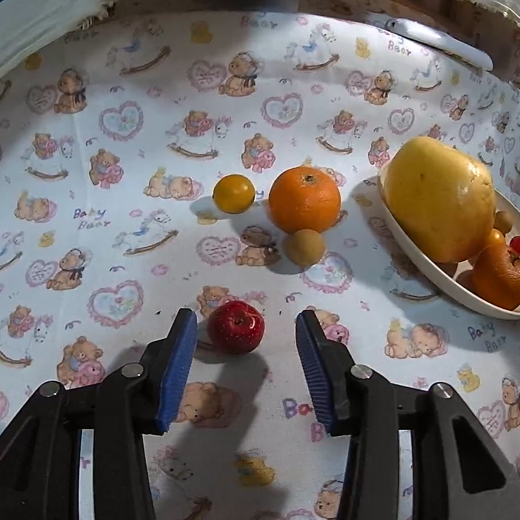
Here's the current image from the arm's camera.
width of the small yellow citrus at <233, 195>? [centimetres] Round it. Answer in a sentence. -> It's about 3 cm across.
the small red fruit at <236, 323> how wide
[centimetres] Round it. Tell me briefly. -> The small red fruit at <236, 323>: about 3 cm.
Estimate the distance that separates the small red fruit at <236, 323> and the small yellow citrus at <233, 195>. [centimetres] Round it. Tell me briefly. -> Straight line: 10 cm.
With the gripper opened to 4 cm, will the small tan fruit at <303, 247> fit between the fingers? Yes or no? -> Yes.
